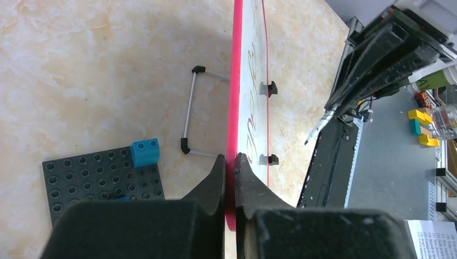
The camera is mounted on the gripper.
Planning a pinch grasp: is the small blue brick at (145, 150) narrower than the 2 cm finger gap?
Answer: no
dist the dark studded baseplate at (97, 175) to the small blue brick at (145, 150)? Tell me briefly.
Answer: About 6.5 cm, straight-line.
